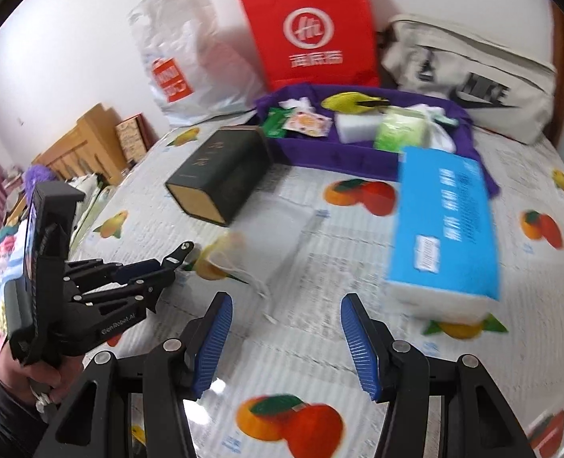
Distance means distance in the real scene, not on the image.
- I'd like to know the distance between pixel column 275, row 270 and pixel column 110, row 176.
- 105.4 centimetres
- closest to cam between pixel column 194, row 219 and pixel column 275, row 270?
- pixel column 275, row 270
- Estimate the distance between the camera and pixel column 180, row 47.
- 33.5 centimetres
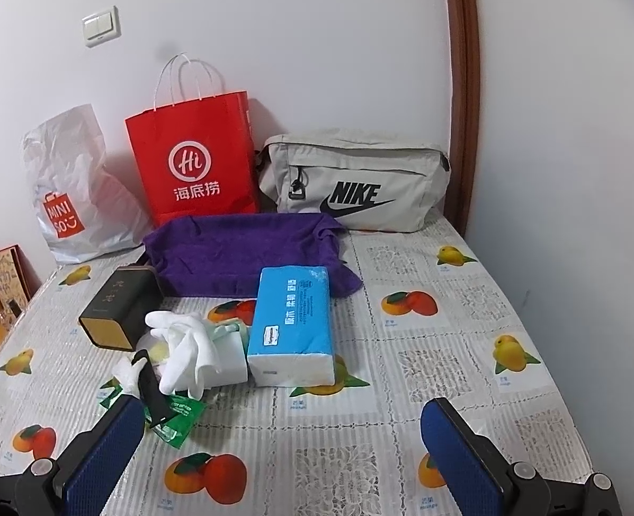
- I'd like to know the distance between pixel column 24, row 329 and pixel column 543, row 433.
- 81.7 centimetres
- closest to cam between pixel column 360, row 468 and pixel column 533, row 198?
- pixel column 360, row 468
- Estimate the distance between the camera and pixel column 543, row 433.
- 26.3 centimetres
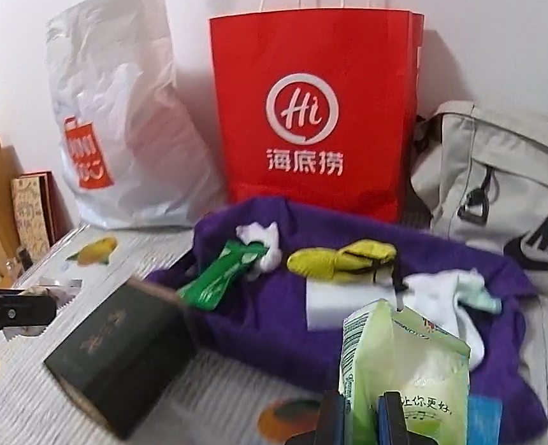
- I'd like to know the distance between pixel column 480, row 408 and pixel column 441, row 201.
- 27.2 centimetres
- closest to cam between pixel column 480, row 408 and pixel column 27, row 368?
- pixel column 480, row 408
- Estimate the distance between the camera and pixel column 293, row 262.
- 35.8 centimetres
